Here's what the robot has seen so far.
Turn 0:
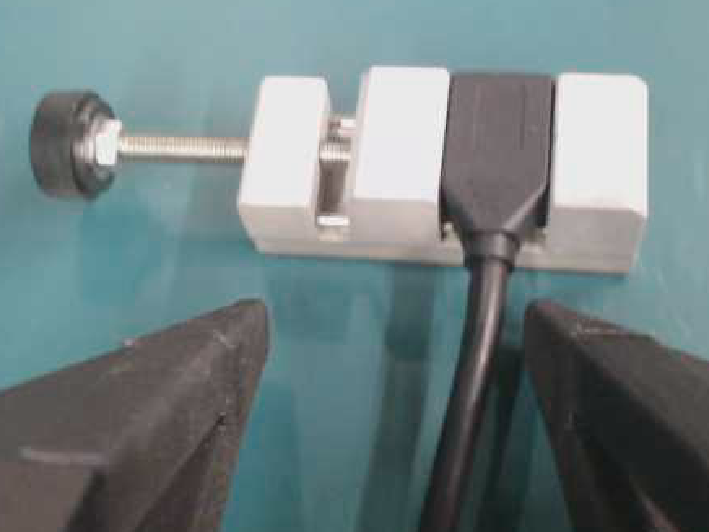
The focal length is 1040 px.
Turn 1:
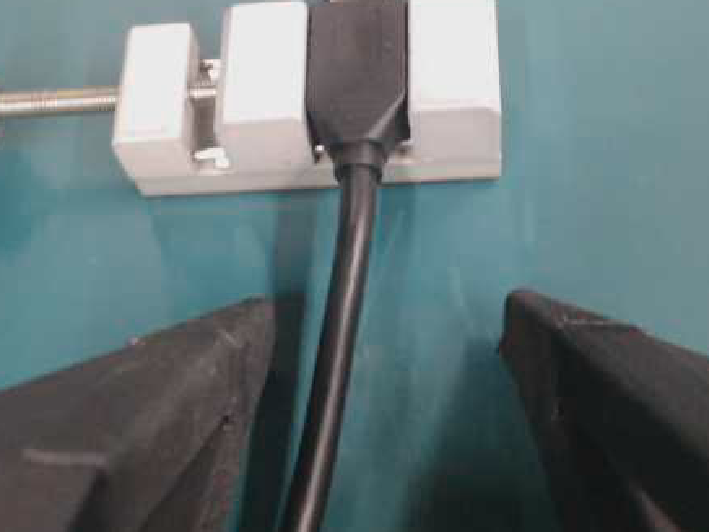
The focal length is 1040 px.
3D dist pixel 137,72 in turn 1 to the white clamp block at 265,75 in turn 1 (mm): 23
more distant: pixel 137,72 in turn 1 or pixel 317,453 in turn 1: pixel 137,72 in turn 1
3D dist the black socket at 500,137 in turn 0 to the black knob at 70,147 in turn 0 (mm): 64
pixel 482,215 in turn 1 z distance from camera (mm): 162
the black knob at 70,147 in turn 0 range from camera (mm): 156
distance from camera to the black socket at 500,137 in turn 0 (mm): 145
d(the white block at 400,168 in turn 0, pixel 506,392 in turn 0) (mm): 36
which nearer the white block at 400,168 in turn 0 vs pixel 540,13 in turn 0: white block at 400,168 in turn 0
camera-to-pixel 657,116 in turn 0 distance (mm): 174
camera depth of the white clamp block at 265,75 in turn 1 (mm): 148
